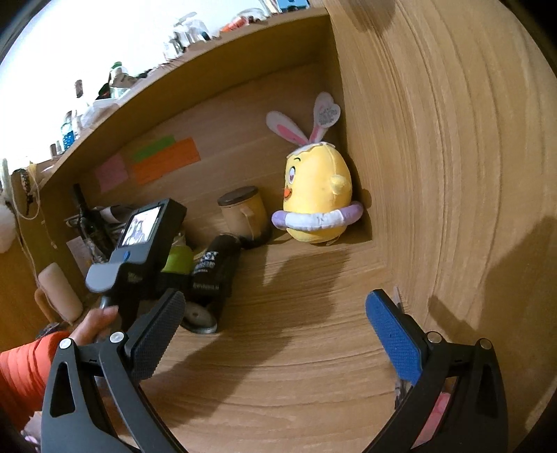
Q: Would you say the surface at (152, 298) or the surface at (300, 350) is farther from the camera?
A: the surface at (300, 350)
Q: How far is the surface at (193, 376) from me, looking through this camera?
A: 19.5 cm
Q: Find out if the surface at (170, 232) is farther than 40 cm from the camera
Reply YES or NO.
A: NO
